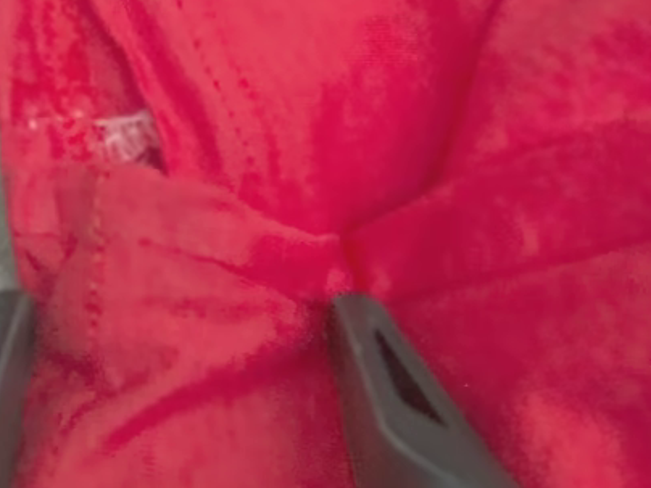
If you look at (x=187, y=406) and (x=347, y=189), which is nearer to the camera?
(x=187, y=406)

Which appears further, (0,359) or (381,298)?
(381,298)

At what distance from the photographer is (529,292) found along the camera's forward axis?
0.328 ft

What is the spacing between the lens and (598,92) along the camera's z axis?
11.5 centimetres

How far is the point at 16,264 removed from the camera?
0.097m

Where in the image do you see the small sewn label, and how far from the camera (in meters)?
(121,137), 0.106 meters

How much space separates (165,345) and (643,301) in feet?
0.181

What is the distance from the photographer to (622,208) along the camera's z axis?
10.1cm

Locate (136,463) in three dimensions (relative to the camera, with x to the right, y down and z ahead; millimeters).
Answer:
(-22, 26, 89)

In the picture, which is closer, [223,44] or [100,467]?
[100,467]

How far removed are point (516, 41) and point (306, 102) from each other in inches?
1.26

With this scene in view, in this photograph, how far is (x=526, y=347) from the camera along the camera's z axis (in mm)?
97

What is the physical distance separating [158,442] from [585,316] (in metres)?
0.052

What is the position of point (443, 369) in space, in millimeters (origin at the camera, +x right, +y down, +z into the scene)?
(14, 16, 101)

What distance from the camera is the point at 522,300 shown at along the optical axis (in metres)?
0.100

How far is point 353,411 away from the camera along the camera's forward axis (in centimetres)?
9.3

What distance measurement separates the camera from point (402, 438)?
0.267ft
